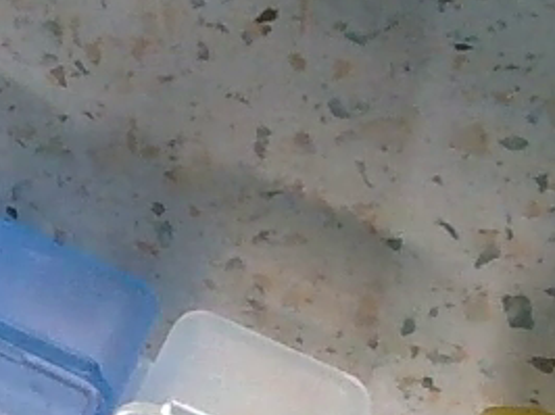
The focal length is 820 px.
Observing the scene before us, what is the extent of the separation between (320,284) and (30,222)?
0.123 feet

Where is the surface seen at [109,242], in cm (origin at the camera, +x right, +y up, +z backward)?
(-2.1, -0.4, -10.3)

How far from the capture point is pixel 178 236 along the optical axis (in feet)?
0.332

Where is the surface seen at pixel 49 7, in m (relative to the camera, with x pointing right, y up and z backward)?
(-0.026, 0.023, -0.091)

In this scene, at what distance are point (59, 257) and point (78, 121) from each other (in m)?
0.017

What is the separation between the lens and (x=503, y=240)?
3.74 inches

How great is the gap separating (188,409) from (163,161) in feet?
0.094

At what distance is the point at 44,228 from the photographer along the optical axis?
103 millimetres

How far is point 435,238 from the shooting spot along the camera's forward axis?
96 millimetres

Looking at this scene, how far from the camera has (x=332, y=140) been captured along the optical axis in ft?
0.304

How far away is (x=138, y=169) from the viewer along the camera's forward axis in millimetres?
98

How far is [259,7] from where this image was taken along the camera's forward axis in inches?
3.44

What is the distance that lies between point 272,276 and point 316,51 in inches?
1.13

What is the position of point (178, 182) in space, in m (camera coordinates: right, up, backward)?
(-0.012, 0.003, -0.098)

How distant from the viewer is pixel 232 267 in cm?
10.2

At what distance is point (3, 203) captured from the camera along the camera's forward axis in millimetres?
103

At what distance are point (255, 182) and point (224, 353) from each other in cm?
2.0

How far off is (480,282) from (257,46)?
0.123ft
